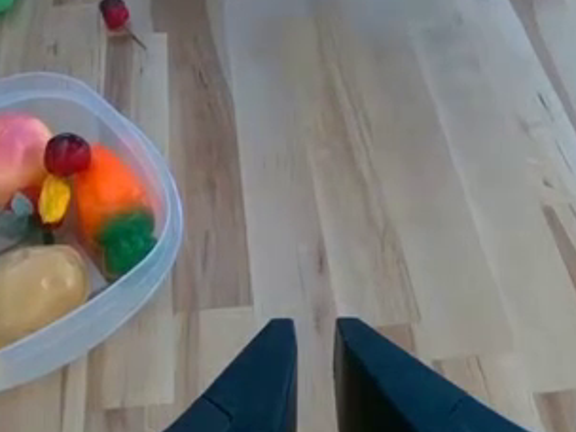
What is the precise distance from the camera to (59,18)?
46.7 centimetres

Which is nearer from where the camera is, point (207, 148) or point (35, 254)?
point (35, 254)

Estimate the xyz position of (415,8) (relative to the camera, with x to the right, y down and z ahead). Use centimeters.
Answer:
(9.9, -16.2, 49.1)

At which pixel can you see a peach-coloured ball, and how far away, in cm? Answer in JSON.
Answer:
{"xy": [6, 150], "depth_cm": 32.7}

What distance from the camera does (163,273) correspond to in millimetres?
316

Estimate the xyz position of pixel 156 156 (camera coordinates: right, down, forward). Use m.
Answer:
(-0.076, -0.034, 0.352)

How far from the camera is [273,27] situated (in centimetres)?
46.9

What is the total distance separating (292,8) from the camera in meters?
0.484

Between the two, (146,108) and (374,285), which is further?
(146,108)

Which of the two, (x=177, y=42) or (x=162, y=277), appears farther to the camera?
(x=177, y=42)

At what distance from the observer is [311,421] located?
293 millimetres

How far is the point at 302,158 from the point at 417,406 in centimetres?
32.6

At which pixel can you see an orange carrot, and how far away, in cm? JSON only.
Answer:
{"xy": [107, 190], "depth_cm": 32.3}

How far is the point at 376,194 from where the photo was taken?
379 mm

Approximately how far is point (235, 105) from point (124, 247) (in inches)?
5.93

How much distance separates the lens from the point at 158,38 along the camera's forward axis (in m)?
0.456

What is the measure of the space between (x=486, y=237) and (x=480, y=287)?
0.035 m

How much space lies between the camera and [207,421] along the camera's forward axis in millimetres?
67

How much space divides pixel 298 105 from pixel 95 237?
0.567ft
